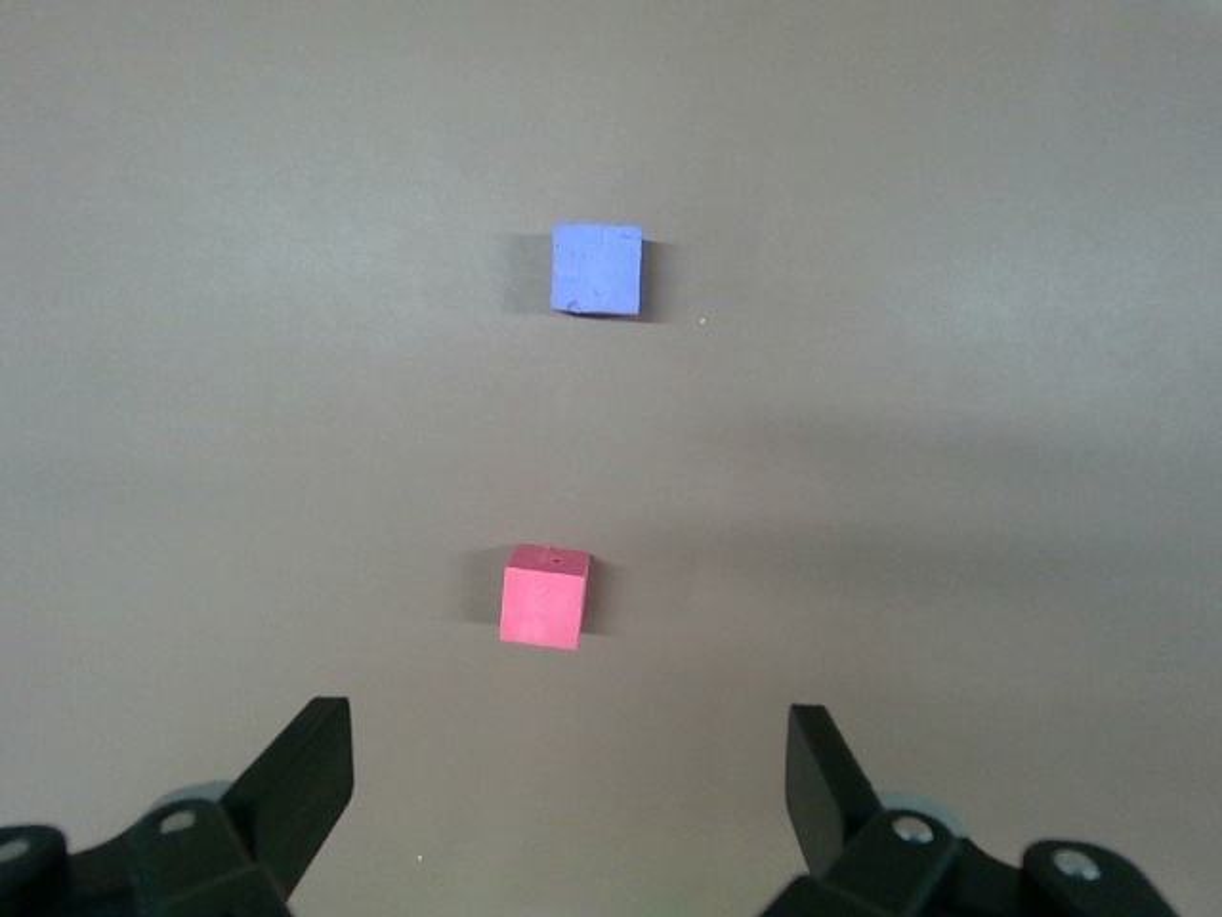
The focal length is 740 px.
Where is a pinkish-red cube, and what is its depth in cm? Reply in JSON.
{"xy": [547, 597], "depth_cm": 55.4}
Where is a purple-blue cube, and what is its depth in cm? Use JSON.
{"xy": [596, 268], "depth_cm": 51.0}
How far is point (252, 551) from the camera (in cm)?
61.2
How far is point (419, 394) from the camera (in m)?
0.585
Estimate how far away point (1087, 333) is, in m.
0.565
